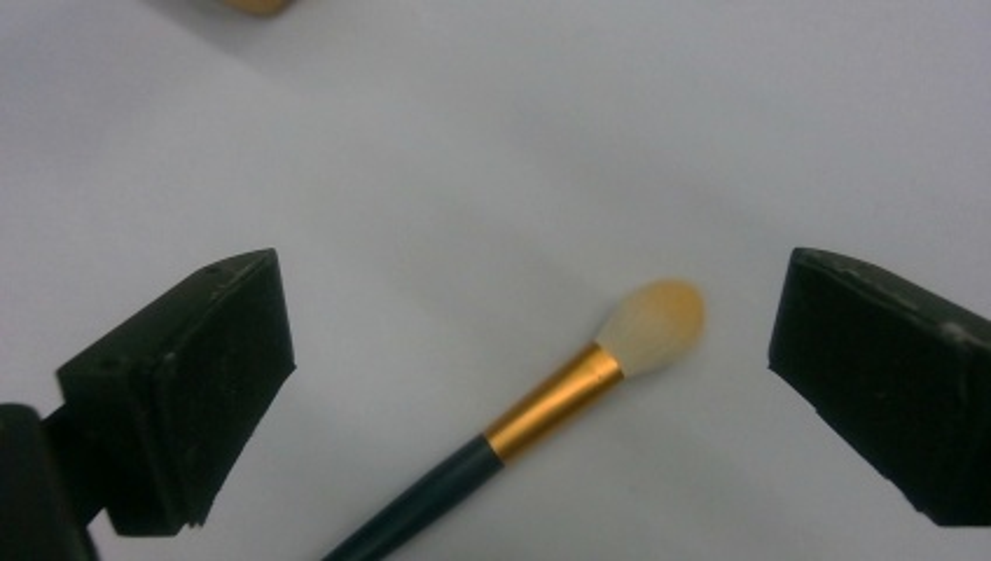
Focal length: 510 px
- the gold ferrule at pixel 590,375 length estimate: 0.05 metres
